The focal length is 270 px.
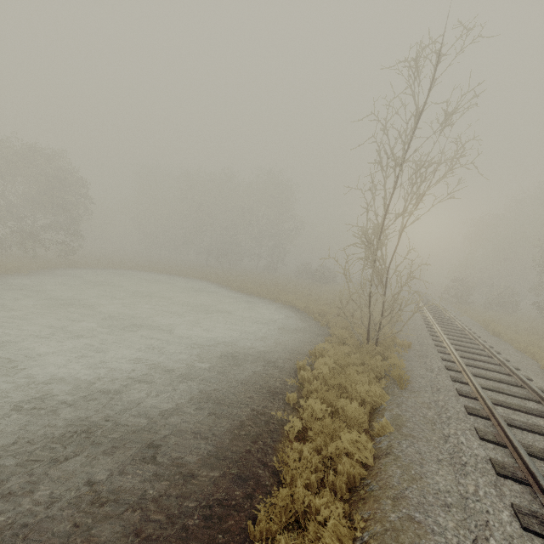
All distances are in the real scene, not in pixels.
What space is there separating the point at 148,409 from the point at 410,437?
5.57m

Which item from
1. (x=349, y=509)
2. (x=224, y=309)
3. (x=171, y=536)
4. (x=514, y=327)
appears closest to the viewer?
(x=171, y=536)

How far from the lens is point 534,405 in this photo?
6969 millimetres

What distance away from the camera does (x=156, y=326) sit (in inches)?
485

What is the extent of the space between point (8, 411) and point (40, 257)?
3119cm

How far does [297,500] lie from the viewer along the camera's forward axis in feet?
12.3

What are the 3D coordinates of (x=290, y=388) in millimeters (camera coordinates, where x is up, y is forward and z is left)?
(-3351, 7855, -528)

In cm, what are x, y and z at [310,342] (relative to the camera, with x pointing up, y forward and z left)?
(-321, 1231, -175)

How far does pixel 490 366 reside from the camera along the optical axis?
9.64m

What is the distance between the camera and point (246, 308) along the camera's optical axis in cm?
1852

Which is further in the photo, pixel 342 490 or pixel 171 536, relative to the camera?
pixel 342 490

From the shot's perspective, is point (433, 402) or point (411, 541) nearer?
point (411, 541)

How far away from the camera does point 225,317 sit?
1542 cm

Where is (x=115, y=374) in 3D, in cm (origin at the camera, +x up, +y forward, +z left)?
(-287, 761, 439)

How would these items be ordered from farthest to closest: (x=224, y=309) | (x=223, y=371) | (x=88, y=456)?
(x=224, y=309), (x=223, y=371), (x=88, y=456)

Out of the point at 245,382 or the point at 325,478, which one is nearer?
the point at 325,478

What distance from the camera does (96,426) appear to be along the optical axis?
215 inches

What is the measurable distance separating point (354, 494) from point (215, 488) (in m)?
2.21

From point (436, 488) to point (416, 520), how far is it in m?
0.82

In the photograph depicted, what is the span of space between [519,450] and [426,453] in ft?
4.87

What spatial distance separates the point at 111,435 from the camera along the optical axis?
525 centimetres

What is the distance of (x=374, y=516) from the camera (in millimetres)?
3699
